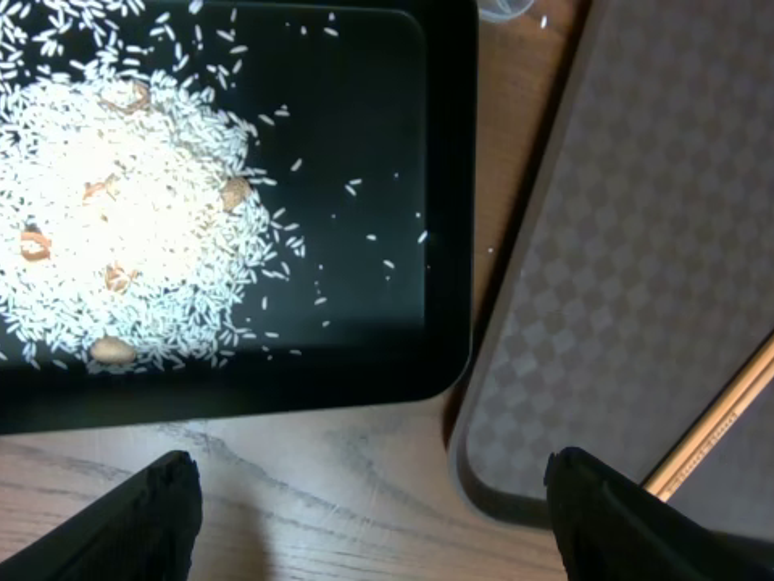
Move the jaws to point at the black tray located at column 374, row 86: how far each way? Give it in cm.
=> The move is 0.3 cm right and 5.1 cm up.
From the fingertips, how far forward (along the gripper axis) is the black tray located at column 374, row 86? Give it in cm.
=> Roughly 19.1 cm.
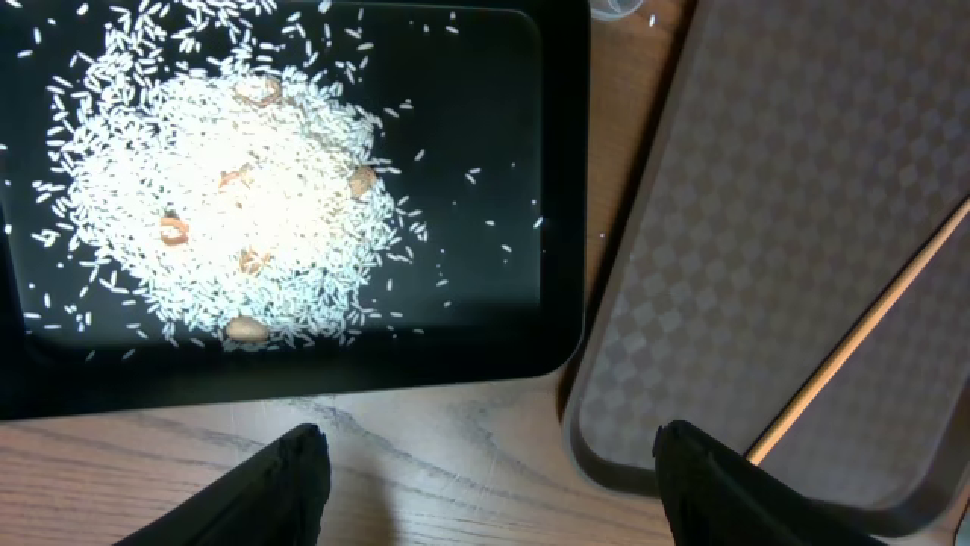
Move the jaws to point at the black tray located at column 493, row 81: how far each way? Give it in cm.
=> The move is 0.3 cm right and 5.1 cm up.
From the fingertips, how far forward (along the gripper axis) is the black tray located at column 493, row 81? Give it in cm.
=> Roughly 19.1 cm.
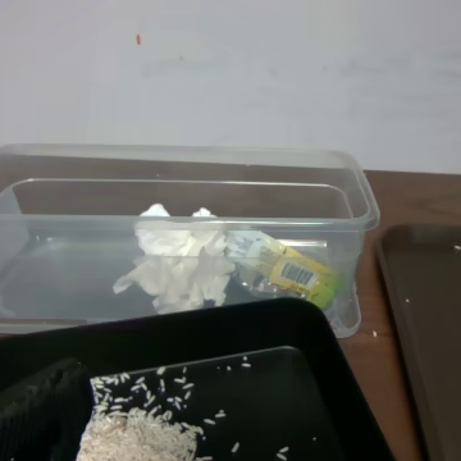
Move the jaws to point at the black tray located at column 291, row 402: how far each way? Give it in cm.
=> The move is 0.5 cm right and 14.9 cm down.
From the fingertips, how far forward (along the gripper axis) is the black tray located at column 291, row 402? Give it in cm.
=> Roughly 12.5 cm.
